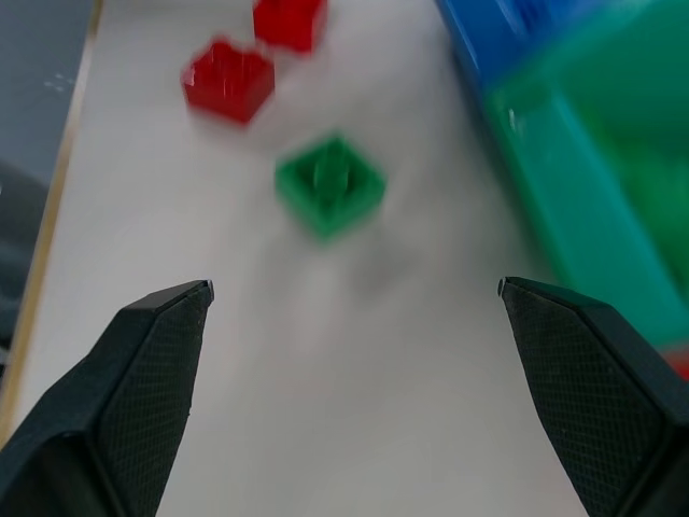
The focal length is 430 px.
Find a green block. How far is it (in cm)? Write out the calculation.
Location: (329, 184)
Edge pixels: (293, 212), (362, 157)
Apparent size = √((362 - 293)² + (212 - 157)²) = 88 px
True size ≈ 4.1 cm
Depth = focal length × true size / apparent size = 430 × 4.1 / 88 = 20.0 cm
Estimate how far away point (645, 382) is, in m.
0.060
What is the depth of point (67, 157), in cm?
20.4
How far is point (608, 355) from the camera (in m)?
0.065
